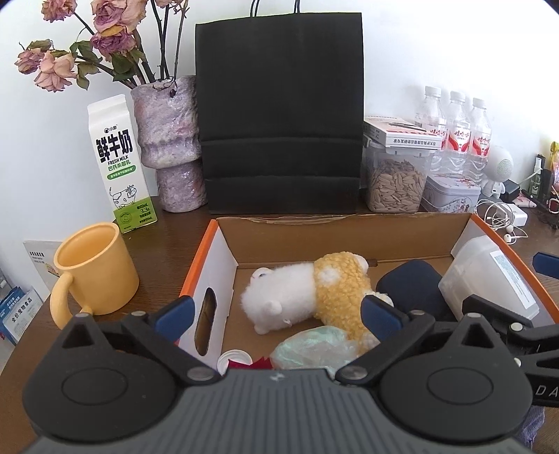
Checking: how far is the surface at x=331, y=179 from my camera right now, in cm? about 40.3 cm
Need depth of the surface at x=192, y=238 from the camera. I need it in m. about 0.385 m
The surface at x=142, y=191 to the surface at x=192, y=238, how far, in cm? about 12.7 cm
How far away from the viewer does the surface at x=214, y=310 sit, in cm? about 22.7 cm
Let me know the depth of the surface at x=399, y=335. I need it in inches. about 2.9 in
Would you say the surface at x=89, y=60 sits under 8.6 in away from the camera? nope
